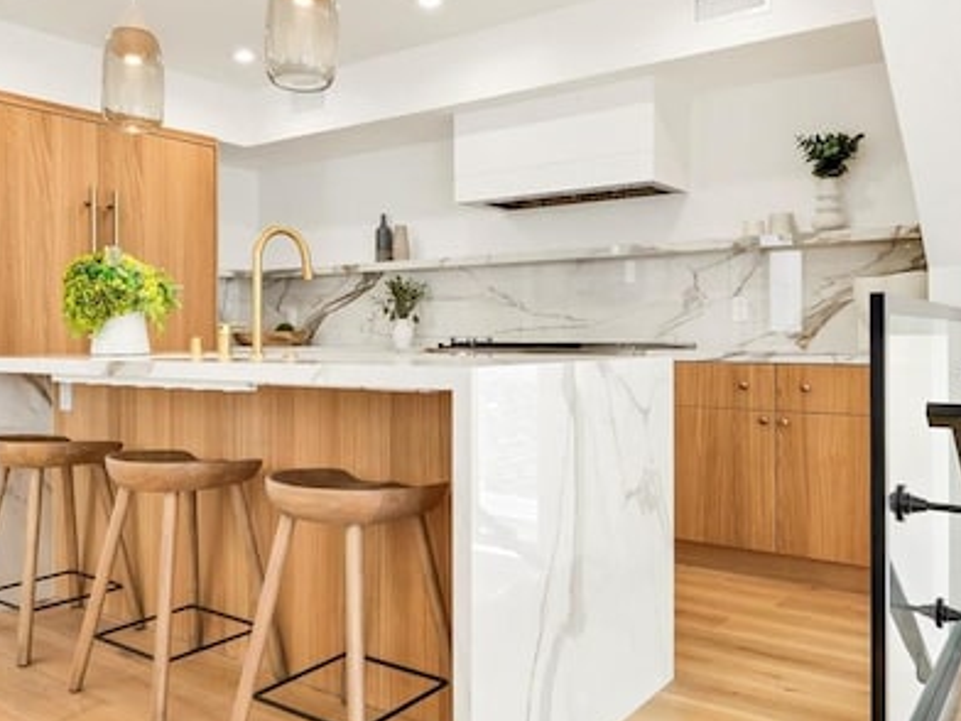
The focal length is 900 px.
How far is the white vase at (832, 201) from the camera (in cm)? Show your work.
Endpoints: (830, 177), (830, 231)
Actual size ≈ 24.1 cm
Size in the image = 231 − 177 = 54 px
Distance = focal length × actual size / size in the image = 900 × 24.1 / 54 = 401.7 cm
